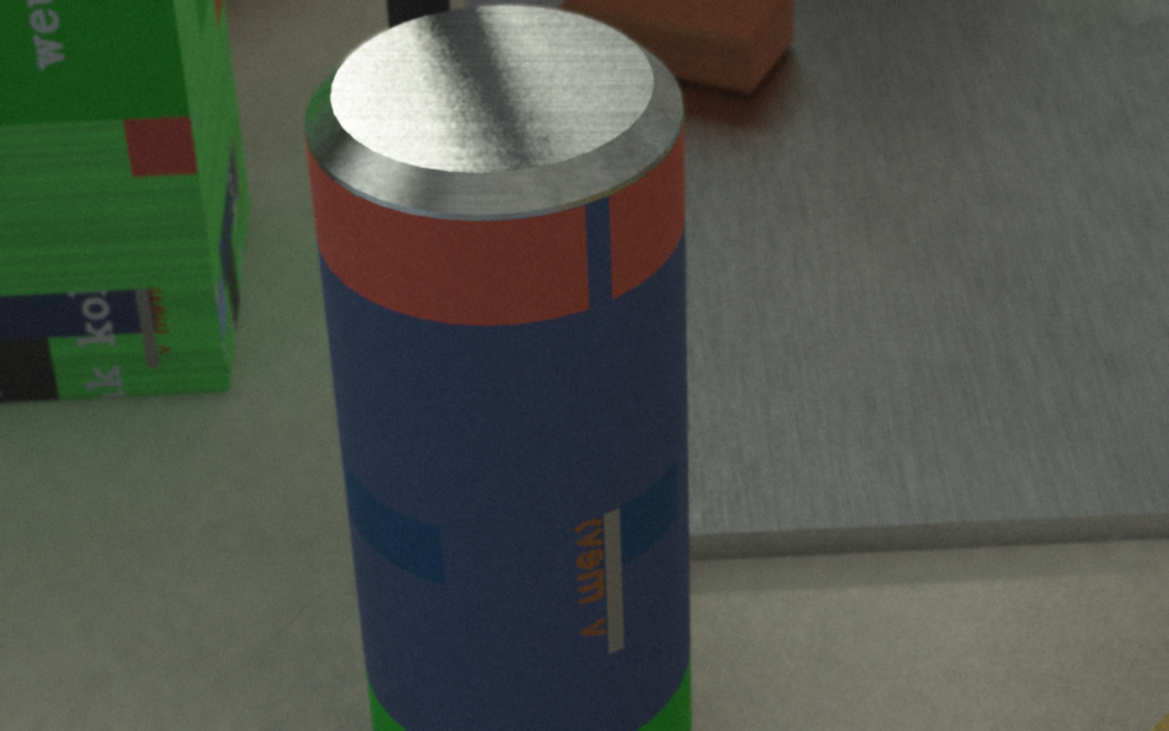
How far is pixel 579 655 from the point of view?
39.8 centimetres

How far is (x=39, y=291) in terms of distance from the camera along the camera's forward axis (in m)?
0.517

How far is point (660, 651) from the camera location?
411 mm

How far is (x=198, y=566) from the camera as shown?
492mm

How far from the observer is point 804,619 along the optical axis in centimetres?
47.5

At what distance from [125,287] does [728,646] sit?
141mm

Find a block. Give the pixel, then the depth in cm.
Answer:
[701,35], 60.4 cm

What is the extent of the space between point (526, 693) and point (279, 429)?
139 mm

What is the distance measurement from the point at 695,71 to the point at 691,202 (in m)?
0.049

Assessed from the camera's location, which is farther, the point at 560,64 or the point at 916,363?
the point at 916,363

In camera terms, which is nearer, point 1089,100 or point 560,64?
point 560,64

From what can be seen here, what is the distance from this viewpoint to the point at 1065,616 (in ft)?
1.554

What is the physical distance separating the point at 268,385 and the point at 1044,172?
0.578 ft

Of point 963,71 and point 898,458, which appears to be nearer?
point 898,458

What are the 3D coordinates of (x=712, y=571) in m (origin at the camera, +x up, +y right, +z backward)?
(-0.038, 0.024, -0.486)

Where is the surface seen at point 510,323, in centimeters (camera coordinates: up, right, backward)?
(0.6, -1.0, -35.9)

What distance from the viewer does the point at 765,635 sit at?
1.549 feet

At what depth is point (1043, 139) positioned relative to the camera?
0.589m
